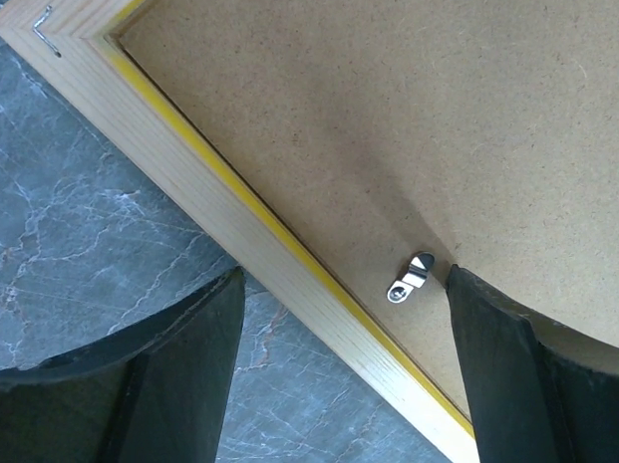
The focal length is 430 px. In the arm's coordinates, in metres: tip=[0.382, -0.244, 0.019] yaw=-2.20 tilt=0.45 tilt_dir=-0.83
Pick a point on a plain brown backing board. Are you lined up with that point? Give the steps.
Plain brown backing board: pixel (514, 128)
Spot straight below the gripper: (346, 276)
Gap right in the picture ≈ 0.052 m
Gap up in the picture ≈ 0.051 m
Picture right, in the arm's axes = (cos(yaw), sin(yaw)) = (cos(-2.20), sin(-2.20)) = (-0.589, -0.808)
Picture up, in the arm's axes = (-sin(yaw), cos(yaw)) = (0.808, -0.589)
Move = gap right × picture right + gap up × picture up = 0.052 × (-0.589, -0.808) + 0.051 × (0.808, -0.589) = (0.011, -0.072) m
Goal = tip + move = (0.382, -0.244) + (0.011, -0.072) = (0.393, -0.316) m
Length of the move = √(0.011² + (-0.072)²) = 0.073 m
Lined up (within 0.02 m)? 0.073 ≥ 0.02, so no
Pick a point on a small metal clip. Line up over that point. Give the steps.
Small metal clip: pixel (412, 281)
Spot straight below the gripper: (346, 276)
Gap right in the picture ≈ 0.023 m
Gap up in the picture ≈ -0.003 m
Picture right, in the arm's axes = (cos(yaw), sin(yaw)) = (cos(-2.20), sin(-2.20)) = (-0.589, -0.808)
Picture up, in the arm's axes = (-sin(yaw), cos(yaw)) = (0.808, -0.589)
Move = gap right × picture right + gap up × picture up = 0.023 × (-0.589, -0.808) + (-0.003) × (0.808, -0.589) = (-0.016, -0.017) m
Goal = tip + move = (0.382, -0.244) + (-0.016, -0.017) = (0.366, -0.261) m
Length of the move = √((-0.016)² + (-0.017)²) = 0.023 m
Lined up to begin with (within 0.02 m)? 0.023 ≥ 0.02, so no
